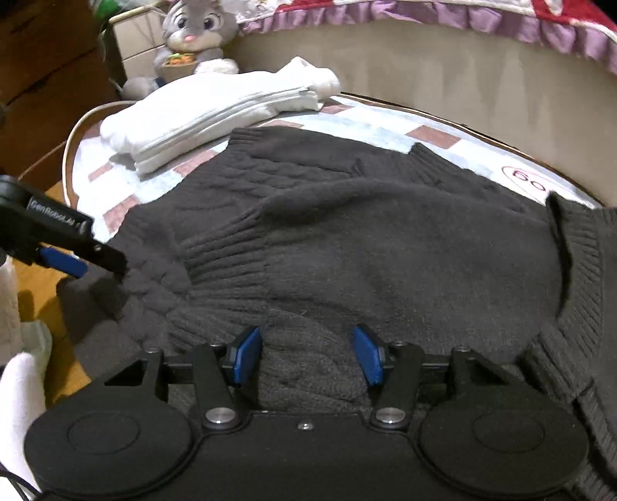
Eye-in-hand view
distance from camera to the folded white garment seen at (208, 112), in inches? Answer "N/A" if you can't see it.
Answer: 14.7
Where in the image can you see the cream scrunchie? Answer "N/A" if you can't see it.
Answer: N/A
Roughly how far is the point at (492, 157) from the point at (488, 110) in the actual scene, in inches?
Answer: 3.8
